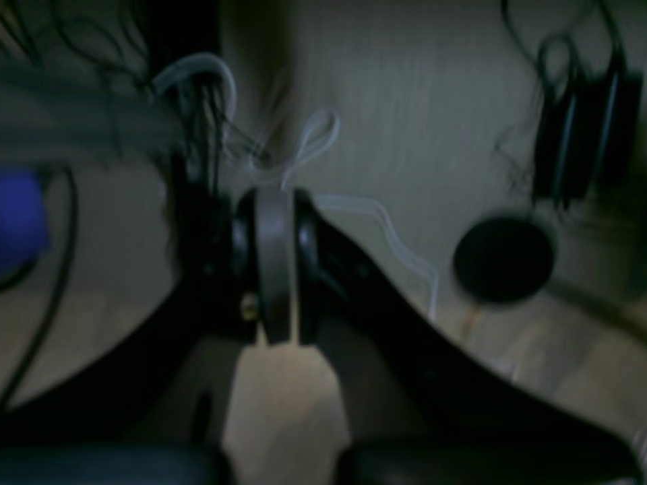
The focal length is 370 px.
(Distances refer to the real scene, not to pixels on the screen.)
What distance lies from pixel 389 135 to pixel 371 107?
27 mm

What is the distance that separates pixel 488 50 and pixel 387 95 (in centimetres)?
8.5

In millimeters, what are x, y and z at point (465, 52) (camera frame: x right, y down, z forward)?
(111, -151, 304)

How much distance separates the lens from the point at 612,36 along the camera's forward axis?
1.020 ft

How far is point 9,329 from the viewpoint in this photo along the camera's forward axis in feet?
1.012

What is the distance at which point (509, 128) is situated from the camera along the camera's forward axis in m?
0.327

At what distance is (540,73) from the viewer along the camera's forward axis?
1.034 feet

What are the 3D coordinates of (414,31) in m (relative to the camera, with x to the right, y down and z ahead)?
(0.070, -0.163, 0.294)

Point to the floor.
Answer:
(496,337)

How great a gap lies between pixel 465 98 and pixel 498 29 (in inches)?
2.11

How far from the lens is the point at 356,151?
314 mm

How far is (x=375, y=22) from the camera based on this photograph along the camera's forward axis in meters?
0.287

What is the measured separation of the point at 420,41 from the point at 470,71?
1.90 inches

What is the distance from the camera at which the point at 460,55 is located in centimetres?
30.4

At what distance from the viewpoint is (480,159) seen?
1.085 feet
